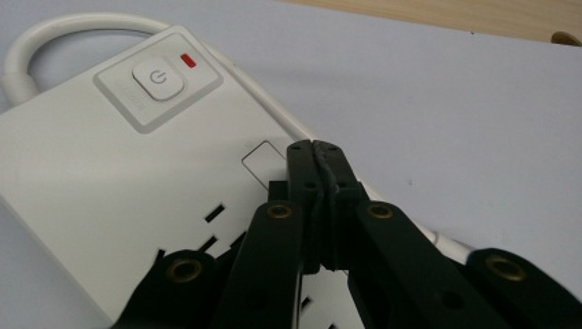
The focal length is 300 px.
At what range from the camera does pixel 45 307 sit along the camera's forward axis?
102 mm

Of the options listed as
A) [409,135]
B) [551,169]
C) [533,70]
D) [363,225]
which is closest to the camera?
[363,225]

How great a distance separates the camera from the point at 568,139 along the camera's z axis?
20.2 centimetres

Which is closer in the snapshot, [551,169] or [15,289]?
[15,289]

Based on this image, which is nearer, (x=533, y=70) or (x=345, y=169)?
(x=345, y=169)

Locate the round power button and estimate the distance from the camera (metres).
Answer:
[159, 78], 0.110 metres

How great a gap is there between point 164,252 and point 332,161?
61 millimetres

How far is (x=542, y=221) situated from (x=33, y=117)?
0.818ft

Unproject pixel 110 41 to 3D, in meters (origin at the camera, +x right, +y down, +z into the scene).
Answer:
(-0.084, -0.057, 0.137)

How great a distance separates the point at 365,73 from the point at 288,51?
46mm

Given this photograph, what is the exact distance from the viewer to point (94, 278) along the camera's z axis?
0.088 meters

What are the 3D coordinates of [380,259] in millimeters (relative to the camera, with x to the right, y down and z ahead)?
(18, 19, 61)

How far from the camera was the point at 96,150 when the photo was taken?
0.325 ft

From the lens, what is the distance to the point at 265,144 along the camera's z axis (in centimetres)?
11.5

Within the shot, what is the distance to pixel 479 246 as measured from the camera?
0.512 feet

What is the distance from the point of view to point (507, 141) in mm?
186

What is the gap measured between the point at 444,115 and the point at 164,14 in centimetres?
16.6

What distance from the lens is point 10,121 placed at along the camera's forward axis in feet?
0.312
